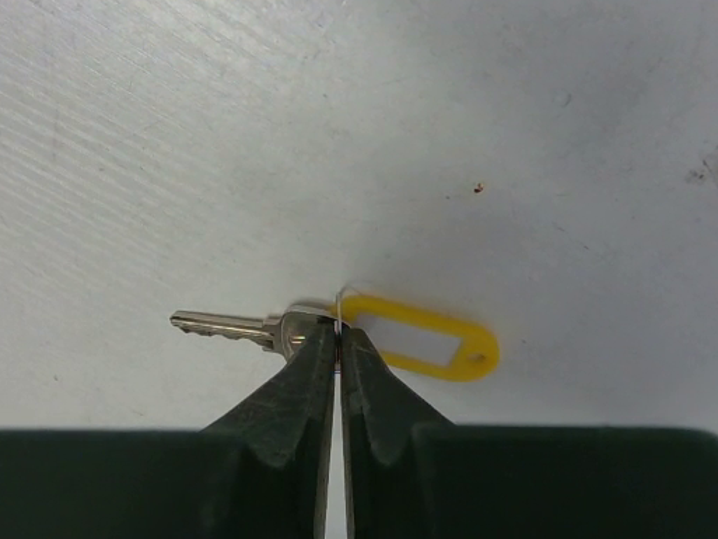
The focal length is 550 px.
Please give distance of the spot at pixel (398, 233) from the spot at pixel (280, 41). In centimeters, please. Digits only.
5.1

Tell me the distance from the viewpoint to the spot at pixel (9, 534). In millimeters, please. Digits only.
29

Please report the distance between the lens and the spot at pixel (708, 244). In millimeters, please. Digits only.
129

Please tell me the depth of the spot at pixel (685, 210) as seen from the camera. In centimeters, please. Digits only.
12.4

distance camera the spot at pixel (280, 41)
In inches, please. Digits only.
4.4

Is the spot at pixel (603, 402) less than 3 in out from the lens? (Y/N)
N

